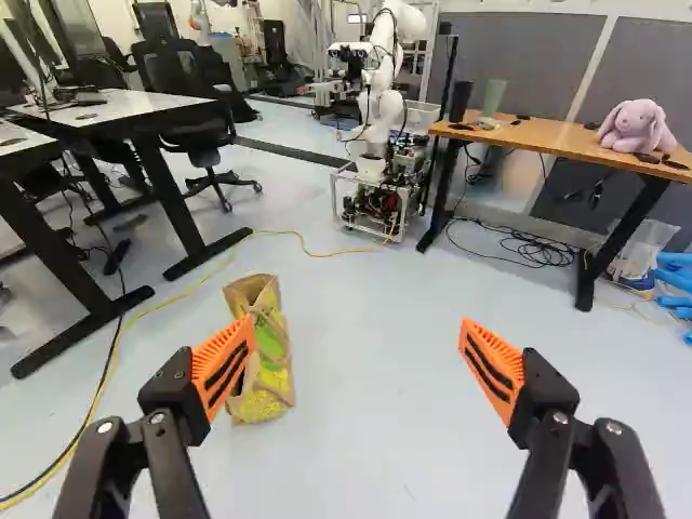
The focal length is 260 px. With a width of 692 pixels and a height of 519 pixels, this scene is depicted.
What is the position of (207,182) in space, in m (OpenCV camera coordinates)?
(-1.213, -0.711, 2.096)

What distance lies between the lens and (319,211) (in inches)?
79.30

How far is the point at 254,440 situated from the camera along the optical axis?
855 mm

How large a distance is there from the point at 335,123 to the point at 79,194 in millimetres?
3257

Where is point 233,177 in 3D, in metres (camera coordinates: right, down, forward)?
(-1.109, -0.827, 2.325)

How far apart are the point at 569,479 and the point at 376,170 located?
4.938ft

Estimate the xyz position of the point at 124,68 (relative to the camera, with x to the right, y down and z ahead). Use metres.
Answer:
(-3.786, -3.291, 4.062)

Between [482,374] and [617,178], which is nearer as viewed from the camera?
[482,374]

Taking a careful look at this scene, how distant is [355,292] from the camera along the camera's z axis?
1374mm

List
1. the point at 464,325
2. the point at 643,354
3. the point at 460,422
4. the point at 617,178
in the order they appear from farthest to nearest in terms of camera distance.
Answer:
the point at 617,178, the point at 643,354, the point at 460,422, the point at 464,325

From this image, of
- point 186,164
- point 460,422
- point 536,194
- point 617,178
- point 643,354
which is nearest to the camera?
point 460,422

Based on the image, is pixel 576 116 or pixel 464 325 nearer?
pixel 464 325

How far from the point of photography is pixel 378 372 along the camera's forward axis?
104.3cm

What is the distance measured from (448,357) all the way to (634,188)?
4.628 ft

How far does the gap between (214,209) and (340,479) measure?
78.34 inches

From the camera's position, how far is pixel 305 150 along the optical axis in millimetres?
3092

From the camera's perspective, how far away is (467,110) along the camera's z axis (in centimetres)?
160.0

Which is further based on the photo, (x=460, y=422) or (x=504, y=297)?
(x=504, y=297)

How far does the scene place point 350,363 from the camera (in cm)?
107.0

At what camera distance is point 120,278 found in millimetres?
1437

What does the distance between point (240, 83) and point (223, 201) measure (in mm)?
5602

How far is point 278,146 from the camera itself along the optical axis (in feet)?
10.648

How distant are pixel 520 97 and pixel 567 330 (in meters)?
1.332
